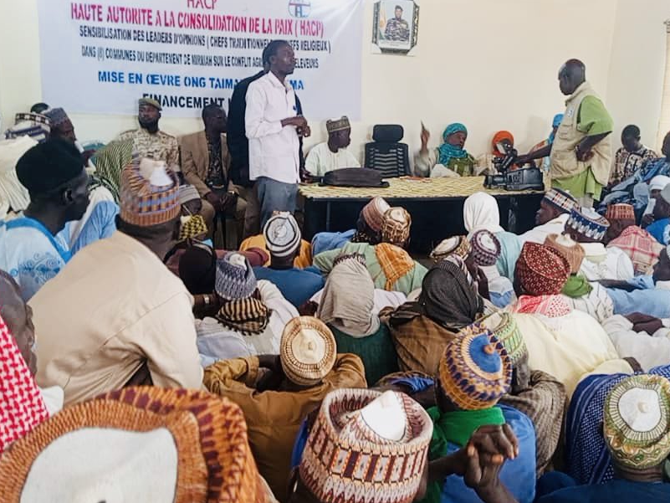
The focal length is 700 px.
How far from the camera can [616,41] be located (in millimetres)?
7632

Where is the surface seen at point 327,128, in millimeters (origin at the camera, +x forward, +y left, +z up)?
(6471, 67, 1131)

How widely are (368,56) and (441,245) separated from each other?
12.8 ft

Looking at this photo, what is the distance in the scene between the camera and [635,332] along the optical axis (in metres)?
2.56

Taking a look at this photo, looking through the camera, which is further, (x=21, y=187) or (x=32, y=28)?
(x=32, y=28)

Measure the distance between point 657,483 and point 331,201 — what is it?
3.95 m

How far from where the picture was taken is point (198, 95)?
6.14 m

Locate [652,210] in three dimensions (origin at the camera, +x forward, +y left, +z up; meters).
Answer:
(5.69, -2.61, 0.34)

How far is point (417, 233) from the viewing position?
5786mm

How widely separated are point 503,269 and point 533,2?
188 inches

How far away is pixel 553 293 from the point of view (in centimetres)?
244

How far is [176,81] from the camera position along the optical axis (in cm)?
605

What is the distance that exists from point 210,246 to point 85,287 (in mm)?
1600

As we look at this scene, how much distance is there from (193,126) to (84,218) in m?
3.18

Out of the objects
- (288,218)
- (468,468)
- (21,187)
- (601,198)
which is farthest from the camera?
(601,198)

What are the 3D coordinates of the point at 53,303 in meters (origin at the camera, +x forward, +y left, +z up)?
(1.47, 0.58, -0.11)

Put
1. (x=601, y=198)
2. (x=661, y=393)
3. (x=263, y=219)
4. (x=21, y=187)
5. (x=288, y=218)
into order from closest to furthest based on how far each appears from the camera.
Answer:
(x=661, y=393), (x=21, y=187), (x=288, y=218), (x=263, y=219), (x=601, y=198)

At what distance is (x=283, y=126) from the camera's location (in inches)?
203

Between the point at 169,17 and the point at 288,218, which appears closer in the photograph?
the point at 288,218

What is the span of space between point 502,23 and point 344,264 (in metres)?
5.58

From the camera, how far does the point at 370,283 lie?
250 cm

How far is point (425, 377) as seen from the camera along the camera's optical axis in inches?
79.8

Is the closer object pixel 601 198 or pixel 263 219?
pixel 263 219
